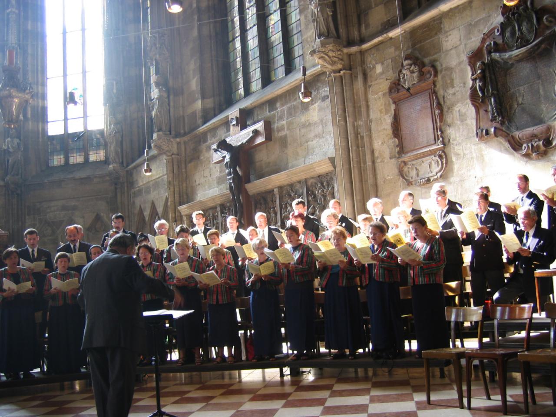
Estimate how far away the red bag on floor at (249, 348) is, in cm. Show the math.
Edge pixels: (250, 333), (252, 360)
Real size ≈ 34.6 cm
Size in pixels = sqrt((252 - 250)^2 + (360 - 333)^2) = 27 px
Focal length ≈ 600 px
Depth = focal length * real size / size in pixels = 600 * 34.6 / 27 = 768.9 cm
